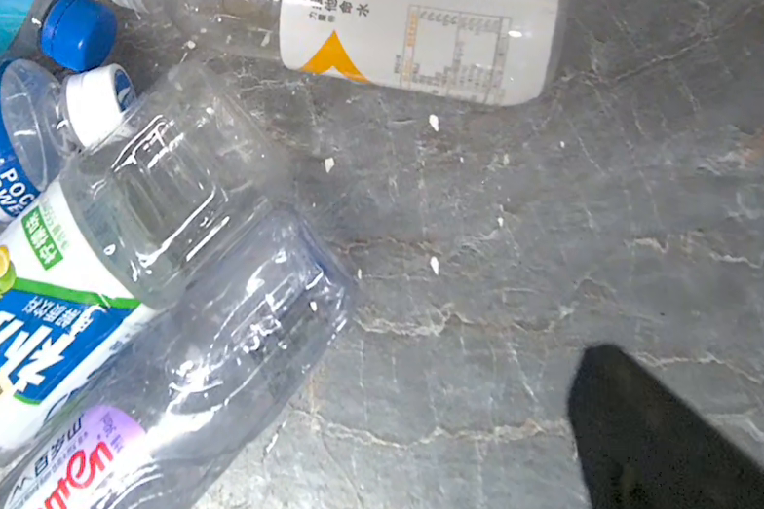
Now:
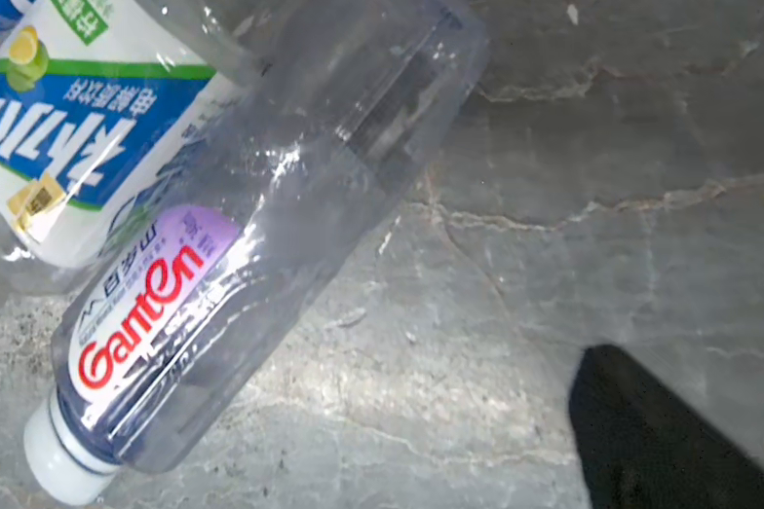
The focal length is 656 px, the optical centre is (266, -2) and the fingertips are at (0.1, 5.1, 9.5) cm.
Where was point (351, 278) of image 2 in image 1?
[241, 471]
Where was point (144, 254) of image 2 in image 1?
[70, 443]
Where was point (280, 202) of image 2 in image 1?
[179, 414]
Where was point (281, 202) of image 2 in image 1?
[179, 414]
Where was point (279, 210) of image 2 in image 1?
[177, 420]
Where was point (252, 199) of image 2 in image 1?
[158, 408]
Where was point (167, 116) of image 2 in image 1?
[99, 335]
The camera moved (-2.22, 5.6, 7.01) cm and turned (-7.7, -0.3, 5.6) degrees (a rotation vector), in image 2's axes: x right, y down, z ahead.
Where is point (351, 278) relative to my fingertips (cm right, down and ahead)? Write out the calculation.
Same point in image 1: (241, 471)
Lens distortion: small, but non-square pixels can throw off triangulation
Depth ≈ 22.9 cm
Right of the camera ≈ 3.0 cm
Down from the camera ≈ 9.1 cm
Offset = (right, down, depth) - fingertips = (3.0, 9.1, 22.9) - (0.1, 5.1, 9.5) = (2.9, 4.0, 13.4) cm
Between the fingers? no
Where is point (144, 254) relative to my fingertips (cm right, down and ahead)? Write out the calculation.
Same point in image 1: (70, 443)
Lens distortion: small, but non-square pixels can throw off triangulation
Depth ≈ 19.0 cm
Right of the camera ≈ -3.5 cm
Down from the camera ≈ 6.9 cm
Offset = (right, down, depth) - fingertips = (-3.5, 6.9, 19.0) - (0.1, 5.1, 9.5) = (-3.6, 1.8, 9.5) cm
Between the fingers? no
